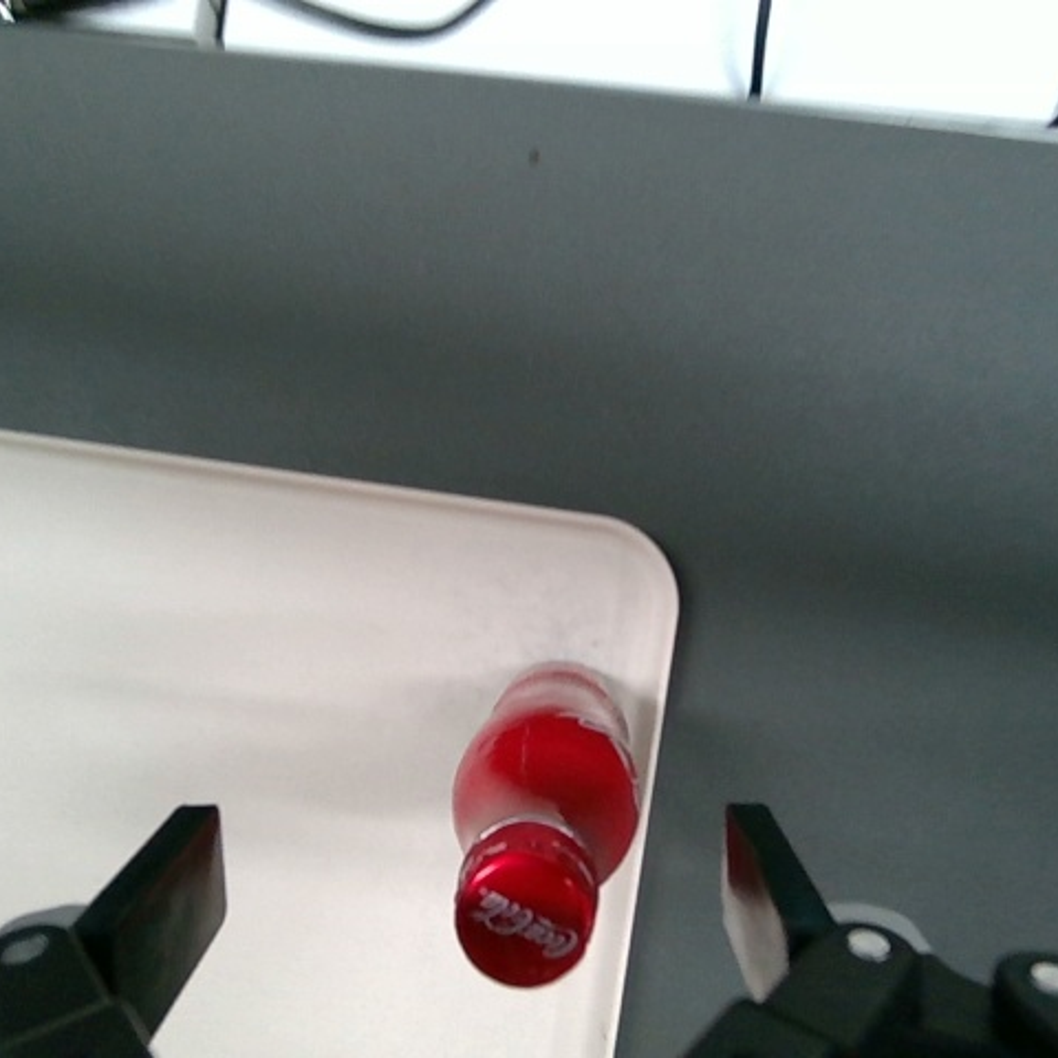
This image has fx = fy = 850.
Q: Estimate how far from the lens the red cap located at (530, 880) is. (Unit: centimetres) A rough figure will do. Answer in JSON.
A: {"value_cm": 18}
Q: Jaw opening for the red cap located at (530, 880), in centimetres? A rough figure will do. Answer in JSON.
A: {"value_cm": 3}
